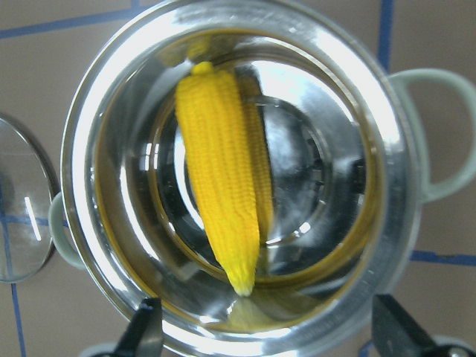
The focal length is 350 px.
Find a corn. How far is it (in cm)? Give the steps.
Pixel: (222, 129)
Opposite edges: (207, 62), (254, 283)
Apparent span = sqrt((254 - 207)^2 + (283 - 62)^2) = 226 px
Actual span ≈ 18.1 cm
Depth = focal length * actual span / apparent span = 350 * 18.1 / 226 = 28.0 cm
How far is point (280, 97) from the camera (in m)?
0.287
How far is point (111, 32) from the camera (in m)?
0.377
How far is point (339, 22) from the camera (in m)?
0.301
